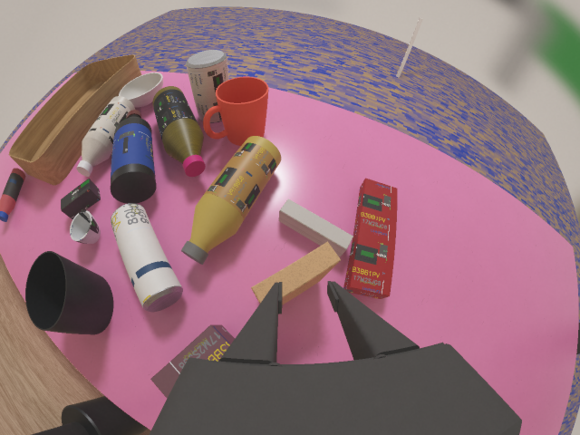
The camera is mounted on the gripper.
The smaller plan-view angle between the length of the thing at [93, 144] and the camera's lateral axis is 87°.
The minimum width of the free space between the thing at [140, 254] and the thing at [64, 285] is 50 millimeters.
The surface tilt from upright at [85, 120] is 0°.
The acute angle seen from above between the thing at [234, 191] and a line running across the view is 65°.
